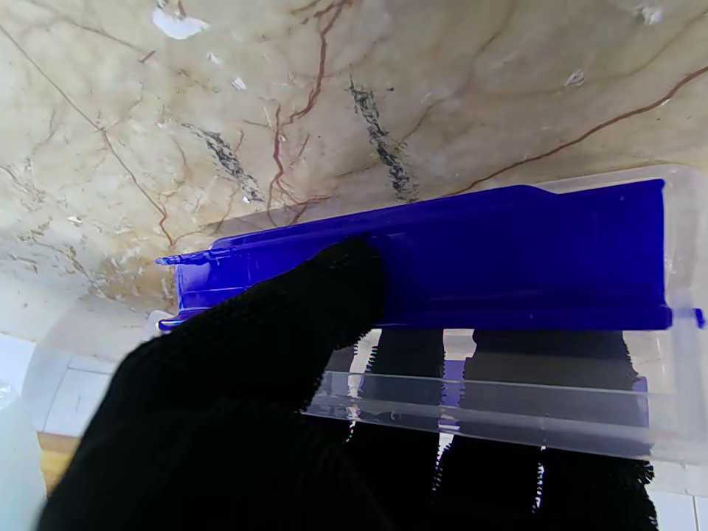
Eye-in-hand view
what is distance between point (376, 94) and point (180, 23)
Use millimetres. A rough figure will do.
approx 45 mm
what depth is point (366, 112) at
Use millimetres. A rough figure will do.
Estimated at 102 mm.
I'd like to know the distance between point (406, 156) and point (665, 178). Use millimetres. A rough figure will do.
67 mm or so.
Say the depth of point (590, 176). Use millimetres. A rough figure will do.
Roughly 103 mm.
